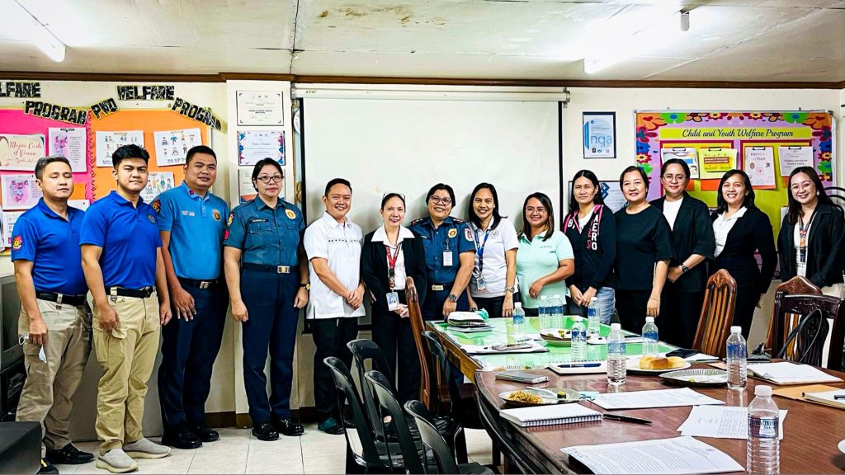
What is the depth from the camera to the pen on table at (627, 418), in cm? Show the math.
Opposite edges: (602, 415), (651, 422)
Real size across the view ≈ 14.1 cm
Size in the image = √((651 - 602)² + (422 - 415)²) = 49 px
Focal length ≈ 720 px
Depth = focal length · real size / size in the image = 720 · 14.1 / 49 = 207.2 cm
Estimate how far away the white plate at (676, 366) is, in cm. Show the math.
Opposite edges: (626, 366), (691, 365)
Real size across the view ≈ 25.4 cm
Size in the image = √((691 - 626)² + (366 - 365)²) = 65 px
Depth = focal length · real size / size in the image = 720 · 25.4 / 65 = 281.4 cm
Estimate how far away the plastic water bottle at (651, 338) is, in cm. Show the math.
Opposite edges: (650, 316), (650, 356)
Real size across the view ≈ 18.1 cm
Size in the image = 356 - 316 = 40 px
Depth = focal length · real size / size in the image = 720 · 18.1 / 40 = 325.8 cm
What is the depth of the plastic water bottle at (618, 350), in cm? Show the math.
Opposite edges: (616, 323), (616, 386)
Real size across the view ≈ 22.6 cm
Size in the image = 386 - 323 = 63 px
Depth = focal length · real size / size in the image = 720 · 22.6 / 63 = 258.3 cm
